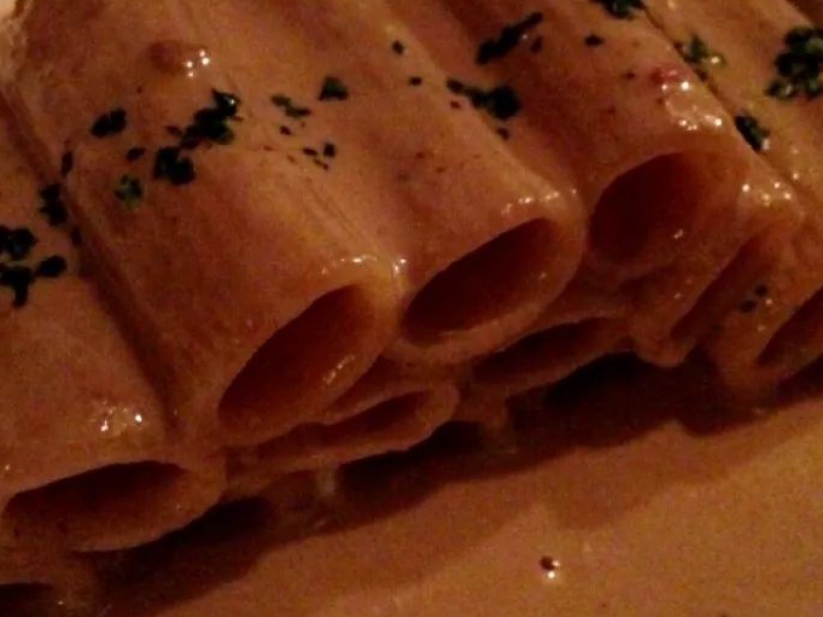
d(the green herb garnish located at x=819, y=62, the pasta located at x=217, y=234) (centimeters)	7
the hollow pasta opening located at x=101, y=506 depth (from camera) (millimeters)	170
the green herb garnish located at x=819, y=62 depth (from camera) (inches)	8
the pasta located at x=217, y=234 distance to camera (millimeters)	160
